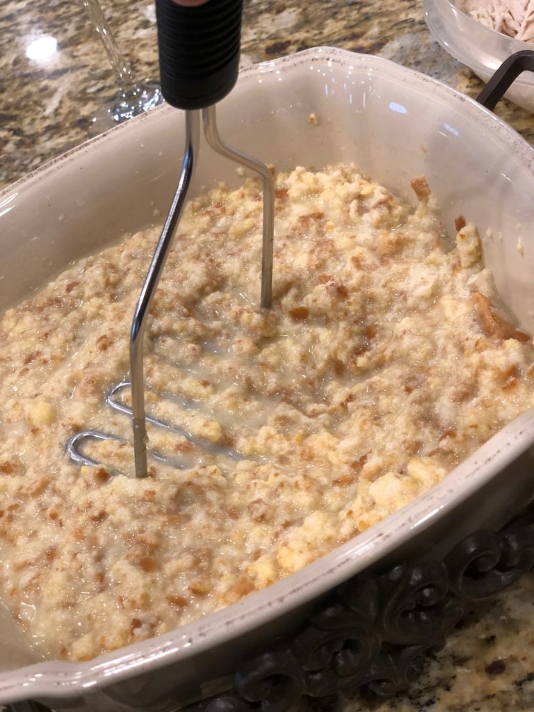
Tell me which of the glass object base near (125, 107) and the masher metal shaft near (149, 292) is more distant from the lens. -> The glass object base.
Tell me if the spot at (341, 175) is nearer to the camera than 10 inches. -> Nope.
The spot at (3, 305) farther than the spot at (240, 558) by? Measure in inches. Round it. -> ~3 inches.
What's the distance from my viewpoint to the spot at (197, 356)? Measure in inches. Round it. -> ~18 inches.
How far would I have to move to get from the glass object base near (125, 107) to the masher metal shaft near (149, 292) in a straight line? Measure in inches. Round it. -> ~9 inches.
Can you measure the spot at (197, 356) to the spot at (240, 558)? Measure in inches. Round it. -> ~4 inches.
